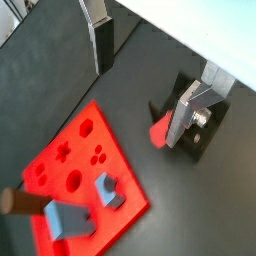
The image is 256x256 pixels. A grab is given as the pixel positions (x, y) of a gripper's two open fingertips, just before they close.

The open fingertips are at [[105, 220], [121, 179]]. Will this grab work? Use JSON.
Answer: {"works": true}

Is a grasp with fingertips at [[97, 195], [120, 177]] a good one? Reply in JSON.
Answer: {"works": true}

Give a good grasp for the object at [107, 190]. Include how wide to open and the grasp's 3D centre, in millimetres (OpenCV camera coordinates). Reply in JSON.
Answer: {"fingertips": [[102, 171], [119, 216]], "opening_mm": 72, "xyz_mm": [-27, 89, 292]}

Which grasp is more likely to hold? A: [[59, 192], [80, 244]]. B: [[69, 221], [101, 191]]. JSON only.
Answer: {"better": "A", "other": "finger_hits_object"}

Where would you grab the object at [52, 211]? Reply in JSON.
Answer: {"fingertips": [[54, 194], [81, 250]]}

